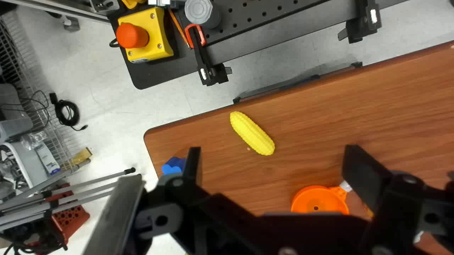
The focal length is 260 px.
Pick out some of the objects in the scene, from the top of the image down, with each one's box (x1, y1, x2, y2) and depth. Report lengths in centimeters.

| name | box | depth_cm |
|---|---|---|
| yellow emergency stop box | [118, 7, 174, 63] | 45.0 |
| white wire rack | [0, 12, 77, 170] | 141.1 |
| coiled black cable | [49, 93, 88, 131] | 145.4 |
| yellow toy corn | [230, 111, 275, 155] | 41.6 |
| blue plastic object | [161, 157, 186, 175] | 45.6 |
| metal tripod | [0, 168, 135, 231] | 103.4 |
| red plastic basket | [46, 183, 90, 244] | 144.2 |
| orange plastic funnel | [291, 186, 349, 215] | 44.8 |

